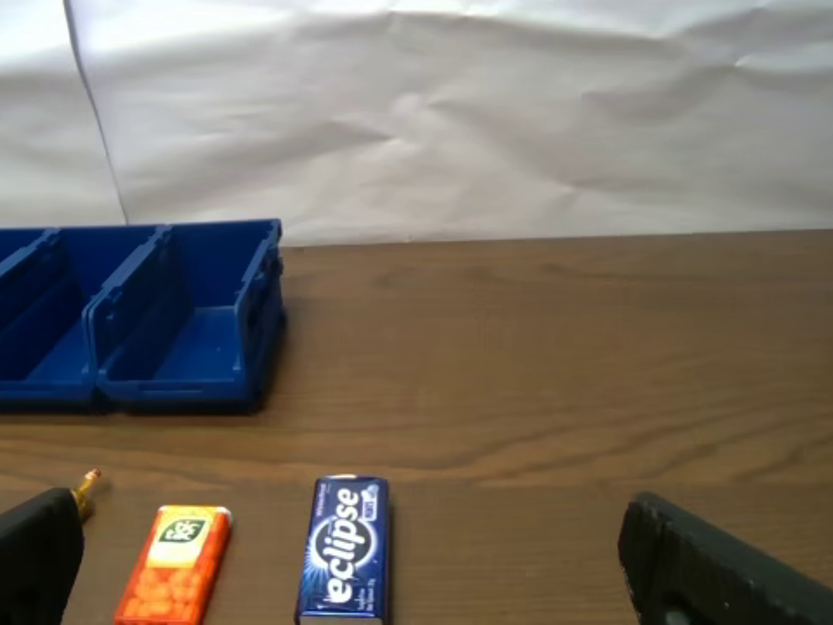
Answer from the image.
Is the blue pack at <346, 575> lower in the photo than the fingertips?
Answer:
yes
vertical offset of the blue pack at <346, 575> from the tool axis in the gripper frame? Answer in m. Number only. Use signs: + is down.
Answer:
0.143
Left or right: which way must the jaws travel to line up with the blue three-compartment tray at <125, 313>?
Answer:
left
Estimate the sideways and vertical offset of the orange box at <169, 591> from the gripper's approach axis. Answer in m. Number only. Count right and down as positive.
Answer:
-0.086, 0.155
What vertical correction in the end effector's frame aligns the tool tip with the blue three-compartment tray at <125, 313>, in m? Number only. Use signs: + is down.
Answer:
0.107
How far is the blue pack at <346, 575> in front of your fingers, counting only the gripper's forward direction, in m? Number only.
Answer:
0.091
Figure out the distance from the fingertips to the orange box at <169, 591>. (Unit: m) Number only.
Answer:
0.200
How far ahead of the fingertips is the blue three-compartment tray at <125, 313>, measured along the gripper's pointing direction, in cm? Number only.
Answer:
26.6
